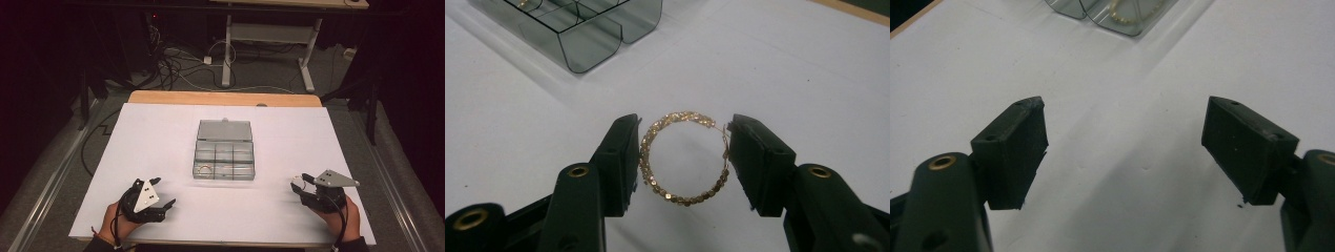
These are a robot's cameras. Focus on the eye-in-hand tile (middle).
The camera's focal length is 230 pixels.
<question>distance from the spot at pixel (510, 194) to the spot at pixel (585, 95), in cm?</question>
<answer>about 8.7 centimetres</answer>
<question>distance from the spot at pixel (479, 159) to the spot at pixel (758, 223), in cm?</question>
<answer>about 18.1 centimetres</answer>
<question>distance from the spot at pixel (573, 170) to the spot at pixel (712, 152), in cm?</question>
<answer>about 11.2 centimetres</answer>
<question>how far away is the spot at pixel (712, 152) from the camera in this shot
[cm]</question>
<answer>about 16.4 centimetres</answer>
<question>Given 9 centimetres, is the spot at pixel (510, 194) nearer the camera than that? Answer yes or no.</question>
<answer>no</answer>
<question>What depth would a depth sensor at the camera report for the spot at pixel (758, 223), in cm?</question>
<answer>about 13.8 centimetres</answer>
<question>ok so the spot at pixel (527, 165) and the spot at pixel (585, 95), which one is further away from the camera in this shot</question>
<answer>the spot at pixel (585, 95)</answer>
